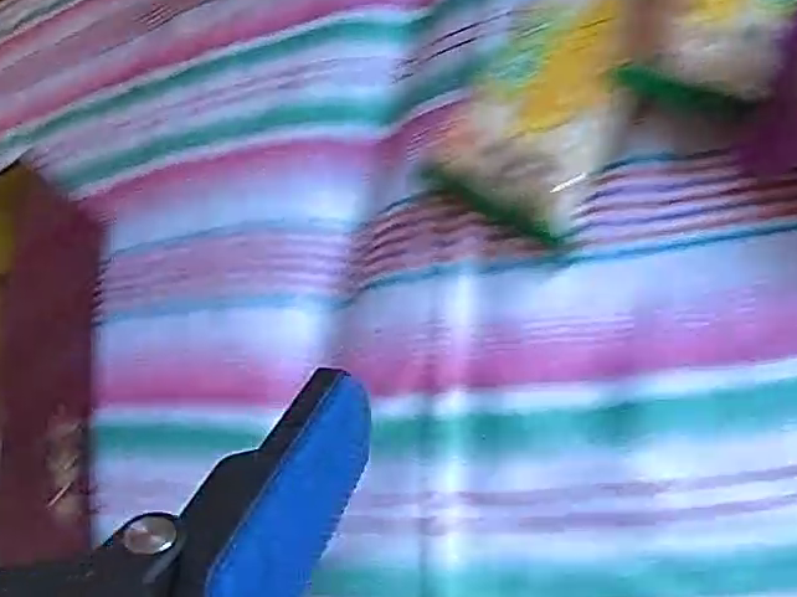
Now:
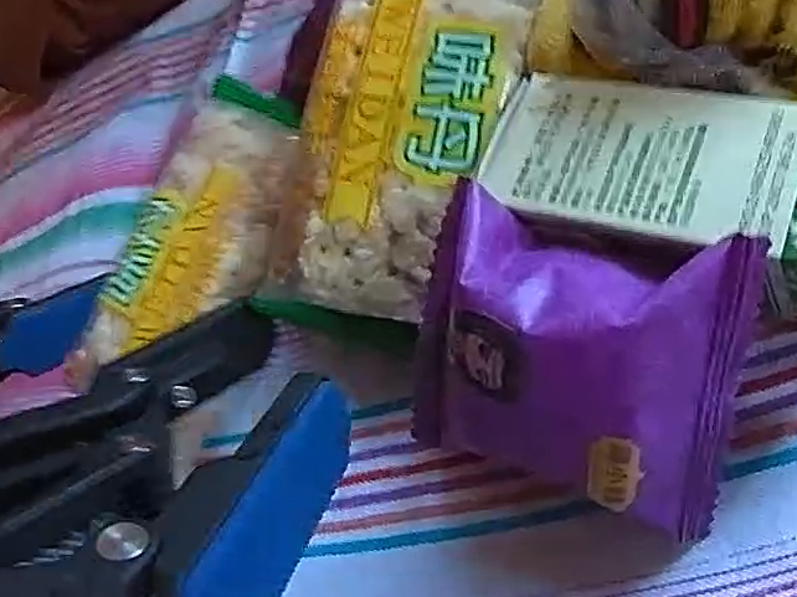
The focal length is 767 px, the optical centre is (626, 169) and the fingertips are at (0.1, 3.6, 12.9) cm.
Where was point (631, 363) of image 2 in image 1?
out of view
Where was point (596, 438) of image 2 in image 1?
out of view
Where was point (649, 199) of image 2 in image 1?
out of view
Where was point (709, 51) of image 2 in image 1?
out of view
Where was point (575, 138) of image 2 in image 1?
out of view
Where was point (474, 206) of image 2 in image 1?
out of view
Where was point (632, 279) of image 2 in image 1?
out of view
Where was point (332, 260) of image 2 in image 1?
[699, 46]
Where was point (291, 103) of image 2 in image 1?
out of view
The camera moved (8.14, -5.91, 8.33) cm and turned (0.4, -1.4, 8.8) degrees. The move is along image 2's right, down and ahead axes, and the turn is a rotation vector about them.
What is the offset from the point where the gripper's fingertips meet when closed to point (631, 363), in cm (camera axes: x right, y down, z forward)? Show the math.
Match in image 1: out of view, so can't triangulate
Depth ~ 11.2 cm
Right of the camera = (x - centre x) * depth / focal length = (631 - 626) * 11.2 / 767 = 0.1 cm
Down from the camera = (y - centre y) * depth / focal length = (363 - 169) * 11.2 / 767 = 2.8 cm
From the fingertips = (right, down, depth) - fingertips = (0.1, 2.8, 11.2) - (0.1, 3.6, 12.9) = (0.0, -0.8, -1.7) cm
Between the fingers? maybe
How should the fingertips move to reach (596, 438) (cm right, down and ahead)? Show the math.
Match in image 1: out of view, so can't triangulate
Depth ~ 11.4 cm
Right of the camera ~ -0.5 cm
Down from the camera ~ 4.2 cm
From the fingertips = (right, down, depth) - fingertips = (-0.5, 4.2, 11.4) - (0.1, 3.6, 12.9) = (-0.6, 0.6, -1.5) cm
Between the fingers? yes
